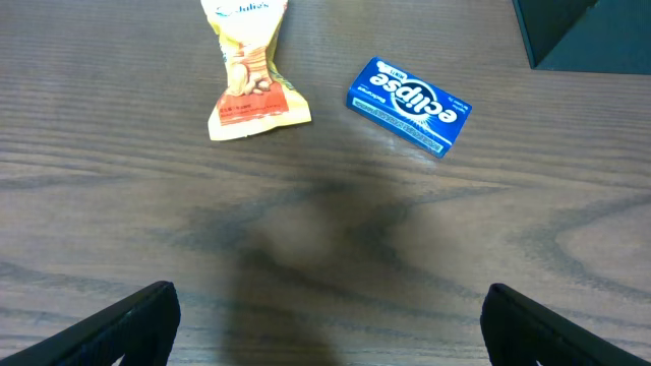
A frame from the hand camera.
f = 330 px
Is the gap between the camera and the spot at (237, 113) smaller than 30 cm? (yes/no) yes
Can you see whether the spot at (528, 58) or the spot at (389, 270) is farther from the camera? the spot at (528, 58)
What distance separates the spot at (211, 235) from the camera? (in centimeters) 19.9 cm
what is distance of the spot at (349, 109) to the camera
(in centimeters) 23.8 cm
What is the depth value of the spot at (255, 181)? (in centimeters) 21.4 cm
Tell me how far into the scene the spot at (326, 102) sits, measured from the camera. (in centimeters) 24.0 cm
